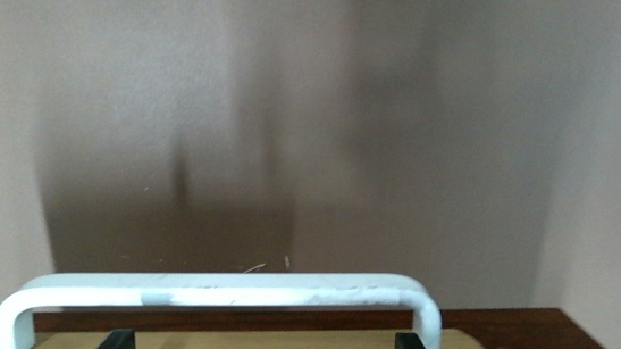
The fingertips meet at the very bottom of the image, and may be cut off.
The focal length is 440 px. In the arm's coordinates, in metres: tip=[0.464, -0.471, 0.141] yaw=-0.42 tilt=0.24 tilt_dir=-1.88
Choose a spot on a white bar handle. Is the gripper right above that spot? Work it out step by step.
White bar handle: pixel (55, 290)
Going straight down, the gripper lands at: (272, 197)
Gap right in the image: about -0.076 m
Gap up in the image: about 0.023 m (measured parallel to the ground, though from here the point appears below the landing spot)
Image right, in the arm's axes = (cos(yaw), sin(yaw)) = (cos(-0.42), sin(-0.42)) = (0.913, -0.408)
Image up, in the arm's axes = (-sin(yaw), cos(yaw)) = (0.408, 0.913)
Move = gap right * image right + gap up * image up = -0.076 * (0.913, -0.408) + 0.023 * (0.408, 0.913) = (-0.060, 0.052) m
New position = tip + move = (0.464, -0.471) + (-0.060, 0.052) = (0.404, -0.419) m
Distance to move = sqrt((-0.060)^2 + 0.052^2) = 0.079 m
Lined up (within 0.02 m)? 0.079 >= 0.02, so no
